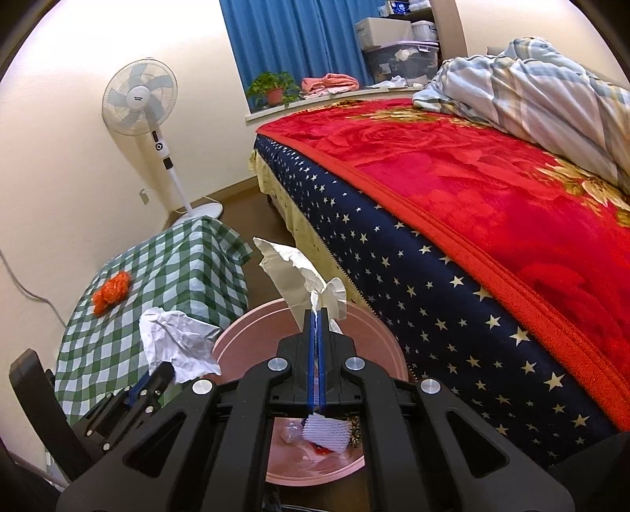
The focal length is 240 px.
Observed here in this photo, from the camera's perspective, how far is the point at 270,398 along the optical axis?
66 mm

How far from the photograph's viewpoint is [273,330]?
1.124 feet

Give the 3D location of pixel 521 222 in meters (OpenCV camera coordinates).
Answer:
(0.170, -0.030, 0.144)

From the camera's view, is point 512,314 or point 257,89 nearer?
point 512,314

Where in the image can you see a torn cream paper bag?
[299, 271]

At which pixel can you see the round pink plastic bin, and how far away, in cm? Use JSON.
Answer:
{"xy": [378, 334], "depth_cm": 28.0}

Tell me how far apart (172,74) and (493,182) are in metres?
1.406

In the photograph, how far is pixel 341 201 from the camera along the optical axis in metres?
0.285

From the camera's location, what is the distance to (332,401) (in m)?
0.066

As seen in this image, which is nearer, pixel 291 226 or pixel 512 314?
pixel 512 314

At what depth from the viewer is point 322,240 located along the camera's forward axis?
39.0cm

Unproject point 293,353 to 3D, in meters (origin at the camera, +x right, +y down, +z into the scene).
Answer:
(-0.008, 0.037, 0.089)

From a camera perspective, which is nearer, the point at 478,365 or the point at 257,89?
the point at 478,365

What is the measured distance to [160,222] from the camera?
1288 mm

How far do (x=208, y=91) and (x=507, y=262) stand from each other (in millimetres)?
1643

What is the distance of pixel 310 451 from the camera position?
1.169 feet

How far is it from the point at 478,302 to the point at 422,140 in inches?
12.21

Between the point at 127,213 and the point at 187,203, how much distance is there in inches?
17.03

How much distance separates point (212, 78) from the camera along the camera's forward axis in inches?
42.95
